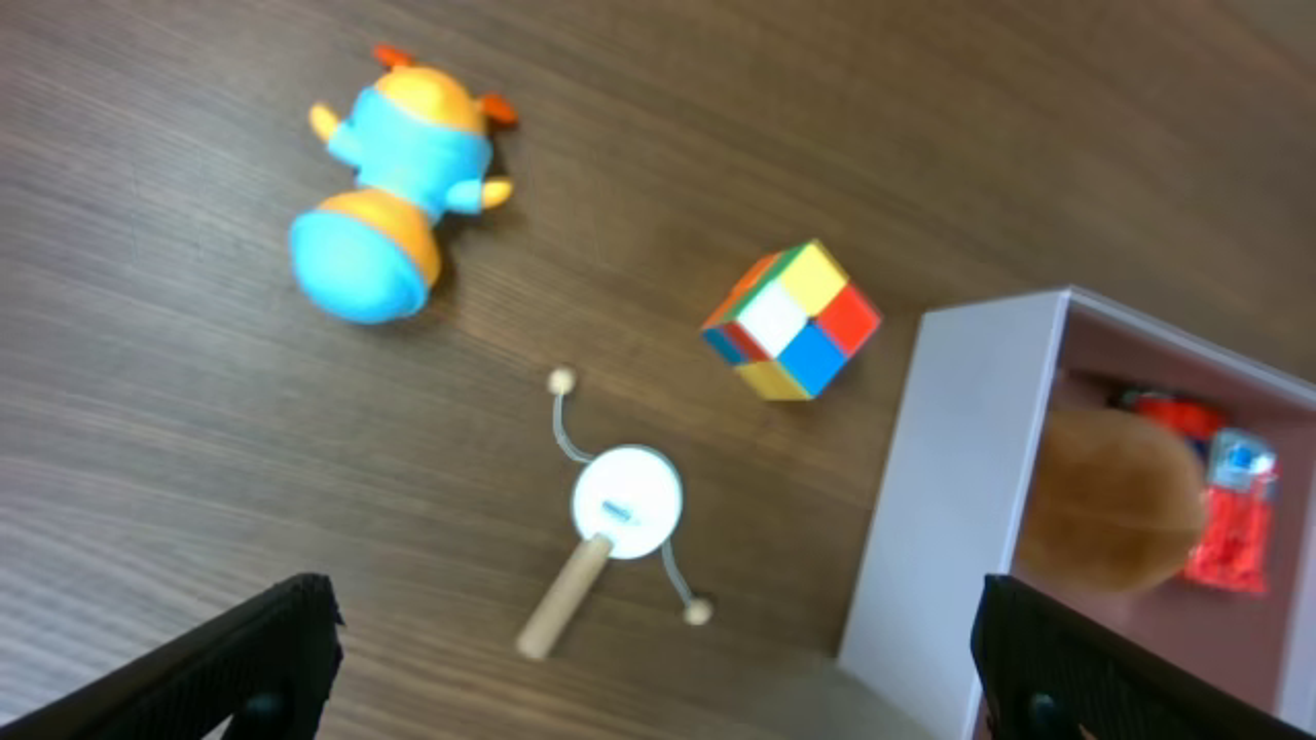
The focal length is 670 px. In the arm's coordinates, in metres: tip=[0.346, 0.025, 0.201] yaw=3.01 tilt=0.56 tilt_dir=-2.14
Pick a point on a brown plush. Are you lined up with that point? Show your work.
Brown plush: pixel (1117, 494)
Spot straight below the gripper: (532, 466)
Error right in the image ≈ 0.252 m
Error up in the image ≈ -0.010 m
Image right, in the arm's axes = (cos(yaw), sin(yaw)) = (cos(3.01), sin(3.01)) = (-0.991, 0.131)
Image up, in the arm's axes = (-sin(yaw), cos(yaw)) = (-0.131, -0.991)
Move = error right · image right + error up · image up = 0.252 · (-0.991, 0.131) + (-0.010) · (-0.131, -0.991) = (-0.248, 0.043) m
Goal = tip + move = (0.346, 0.025) + (-0.248, 0.043) = (0.098, 0.068) m
Length of the move = √((-0.248)² + 0.043²) = 0.252 m
Lined up (within 0.02 m)? 0.252 ≥ 0.02, so no
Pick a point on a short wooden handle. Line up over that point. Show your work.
Short wooden handle: pixel (587, 562)
Spot straight below the gripper: (532, 466)
Error right in the image ≈ 0.023 m
Error up in the image ≈ -0.041 m
Image right, in the arm's axes = (cos(yaw), sin(yaw)) = (cos(3.01), sin(3.01)) = (-0.991, 0.131)
Image up, in the arm's axes = (-sin(yaw), cos(yaw)) = (-0.131, -0.991)
Move = error right · image right + error up · image up = 0.023 · (-0.991, 0.131) + (-0.041) · (-0.131, -0.991) = (-0.017, 0.044) m
Goal = tip + move = (0.346, 0.025) + (-0.017, 0.044) = (0.329, 0.069) m
Length of the move = √((-0.017)² + 0.044²) = 0.047 m
Lined up to begin with (within 0.02 m)? 0.047 ≥ 0.02, so no
